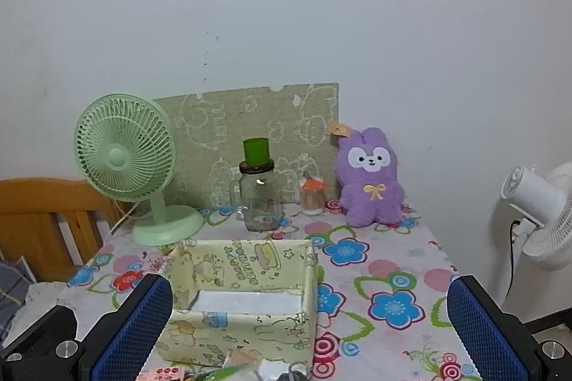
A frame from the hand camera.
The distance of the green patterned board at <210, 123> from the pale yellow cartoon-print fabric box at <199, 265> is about 0.393 metres.
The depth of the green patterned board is 0.752 metres.
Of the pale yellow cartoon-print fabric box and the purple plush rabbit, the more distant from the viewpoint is the purple plush rabbit.
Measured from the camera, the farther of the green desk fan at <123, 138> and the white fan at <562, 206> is the white fan.
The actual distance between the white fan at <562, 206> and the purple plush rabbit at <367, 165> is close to 0.496 metres.
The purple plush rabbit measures 0.120 metres across.
